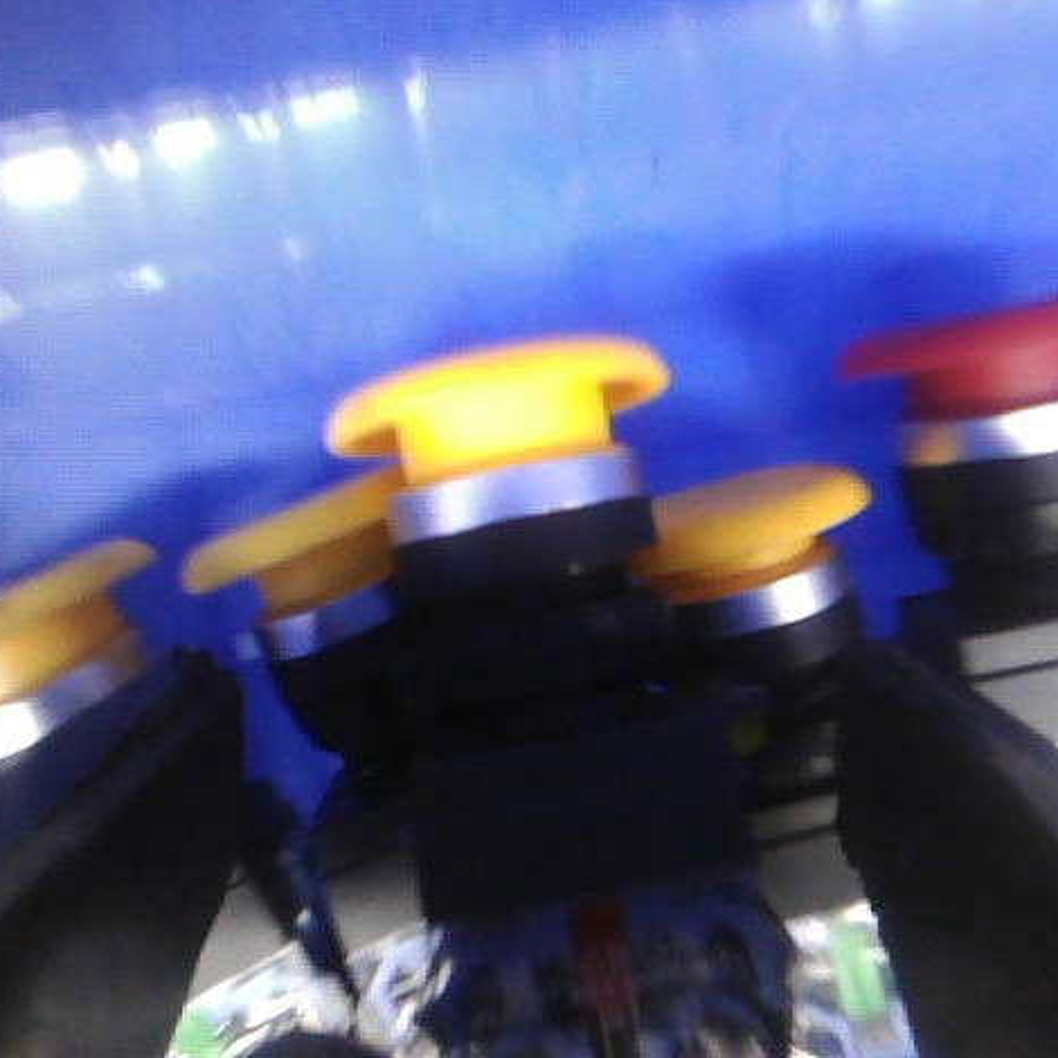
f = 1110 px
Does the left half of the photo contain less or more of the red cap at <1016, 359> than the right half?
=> less
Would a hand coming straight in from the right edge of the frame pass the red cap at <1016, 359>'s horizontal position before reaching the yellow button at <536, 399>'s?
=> yes
